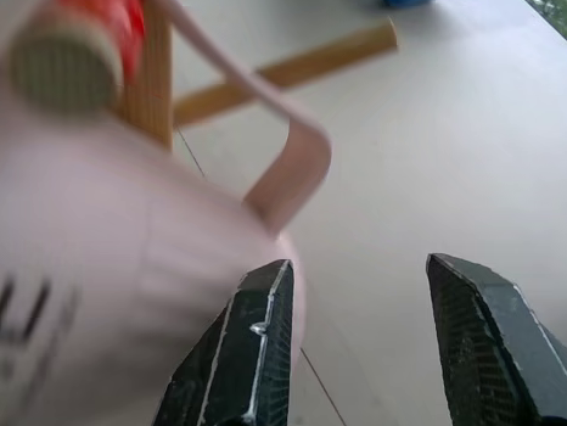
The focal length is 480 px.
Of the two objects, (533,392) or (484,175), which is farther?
(484,175)

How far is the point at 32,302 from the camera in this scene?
0.267ft

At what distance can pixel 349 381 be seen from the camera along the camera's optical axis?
0.182 m

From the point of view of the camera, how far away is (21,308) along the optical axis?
0.080 meters

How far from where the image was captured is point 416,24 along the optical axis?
378mm

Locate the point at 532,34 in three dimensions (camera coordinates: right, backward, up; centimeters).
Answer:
(22.5, -42.1, 16.2)

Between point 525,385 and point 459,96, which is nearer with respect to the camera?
point 525,385

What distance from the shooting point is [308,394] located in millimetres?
180

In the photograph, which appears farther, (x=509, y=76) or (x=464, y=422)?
(x=509, y=76)

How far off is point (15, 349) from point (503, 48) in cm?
42.0

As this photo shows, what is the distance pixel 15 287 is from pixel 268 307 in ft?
0.135

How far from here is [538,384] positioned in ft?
0.191

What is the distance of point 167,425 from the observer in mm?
62

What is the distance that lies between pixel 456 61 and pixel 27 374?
362mm

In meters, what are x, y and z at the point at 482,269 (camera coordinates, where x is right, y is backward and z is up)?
(0.035, -0.082, -0.010)

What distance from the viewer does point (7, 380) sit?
0.269 ft

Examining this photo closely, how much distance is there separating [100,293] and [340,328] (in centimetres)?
12.2
